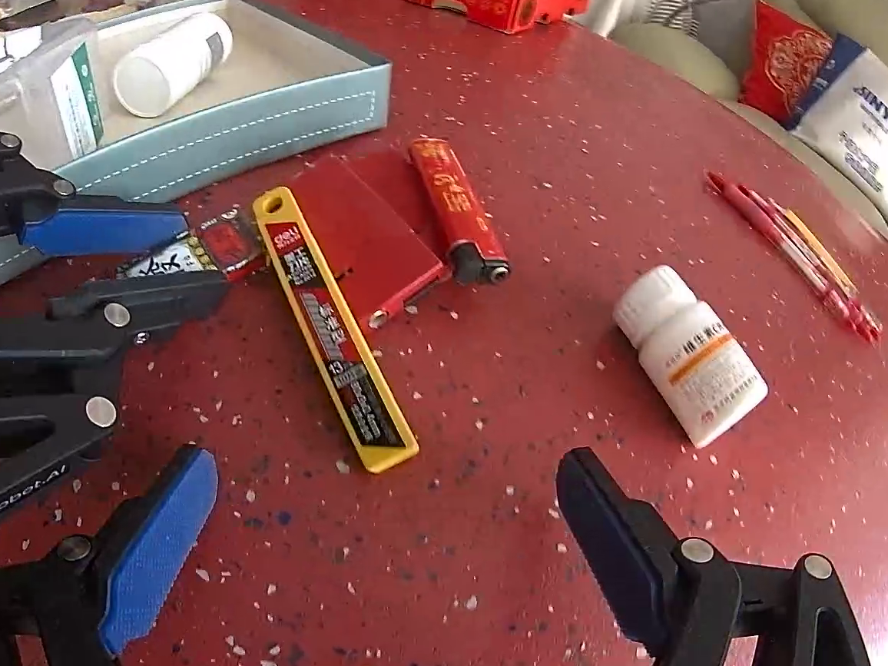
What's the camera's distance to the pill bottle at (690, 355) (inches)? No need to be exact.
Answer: The pill bottle at (690, 355) sits about 5 inches away.
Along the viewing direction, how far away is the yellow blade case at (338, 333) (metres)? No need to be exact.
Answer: About 0.13 metres.
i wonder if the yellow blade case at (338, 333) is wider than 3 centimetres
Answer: No.
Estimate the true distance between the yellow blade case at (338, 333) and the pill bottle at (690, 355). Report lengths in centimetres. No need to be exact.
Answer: Around 11 centimetres, point to point.
